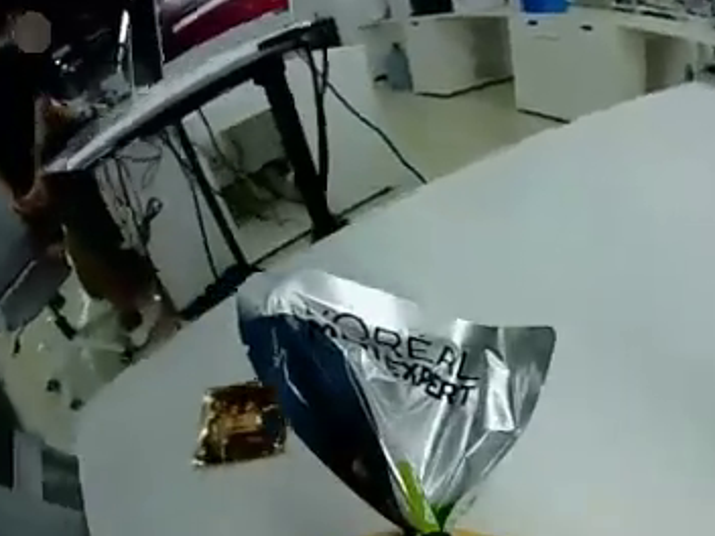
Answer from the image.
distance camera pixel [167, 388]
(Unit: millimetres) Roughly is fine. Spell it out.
two hundred ninety millimetres

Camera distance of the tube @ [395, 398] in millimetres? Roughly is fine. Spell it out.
one hundred three millimetres

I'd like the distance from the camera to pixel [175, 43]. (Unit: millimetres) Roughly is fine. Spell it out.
five hundred thirty millimetres

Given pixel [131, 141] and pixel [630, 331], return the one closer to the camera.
pixel [630, 331]

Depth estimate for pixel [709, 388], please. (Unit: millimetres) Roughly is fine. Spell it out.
one hundred sixty-six millimetres

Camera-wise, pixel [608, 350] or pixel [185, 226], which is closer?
pixel [608, 350]

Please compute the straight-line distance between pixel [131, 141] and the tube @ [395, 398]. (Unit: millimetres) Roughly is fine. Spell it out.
three hundred five millimetres

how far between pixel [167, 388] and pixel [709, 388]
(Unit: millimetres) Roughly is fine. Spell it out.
three hundred fifty-five millimetres

